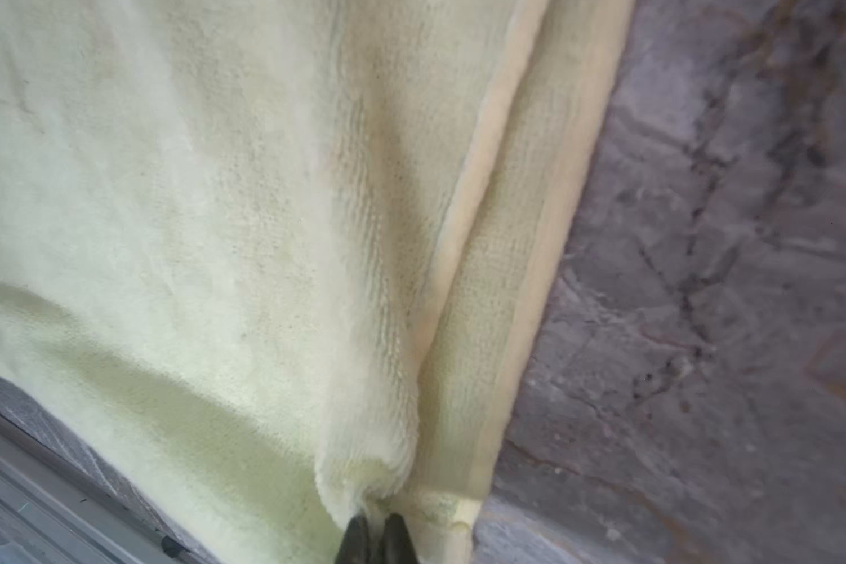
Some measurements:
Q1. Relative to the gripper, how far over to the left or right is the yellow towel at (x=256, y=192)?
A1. Estimate: 1.2 in to the left.

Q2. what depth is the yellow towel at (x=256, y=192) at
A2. 3.9 in or so.

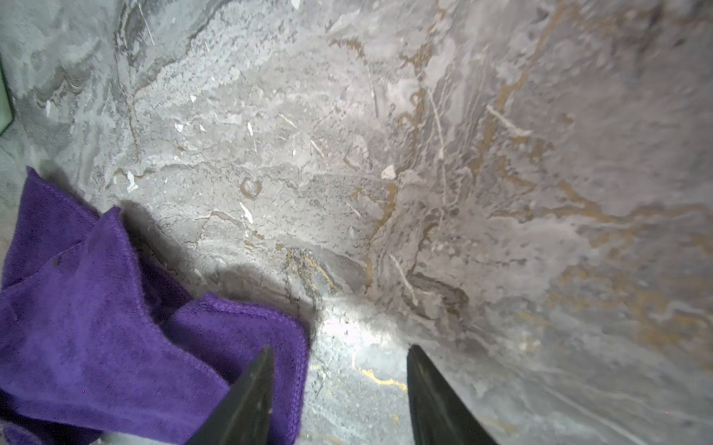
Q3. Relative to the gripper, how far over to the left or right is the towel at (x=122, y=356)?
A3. Estimate: 4.8 in to the left.

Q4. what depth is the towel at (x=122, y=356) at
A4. 5.5 in or so.

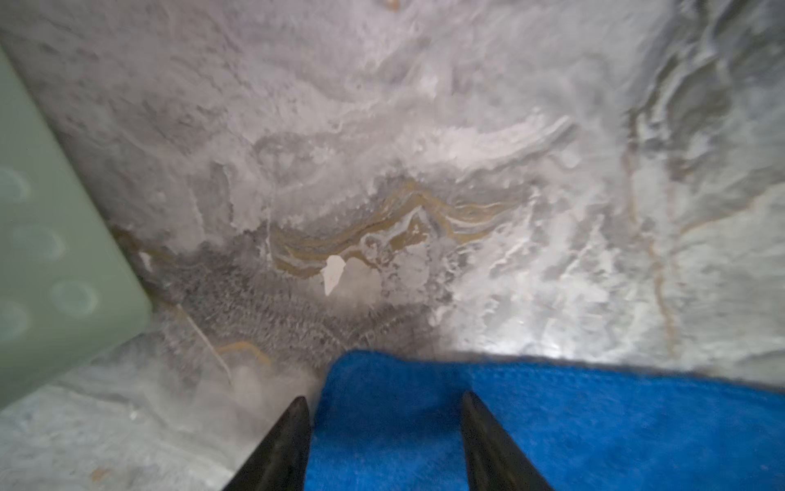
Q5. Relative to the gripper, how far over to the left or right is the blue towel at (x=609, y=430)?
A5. Estimate: 3.2 in to the right.

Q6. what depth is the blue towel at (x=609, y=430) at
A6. 3.8 in or so.

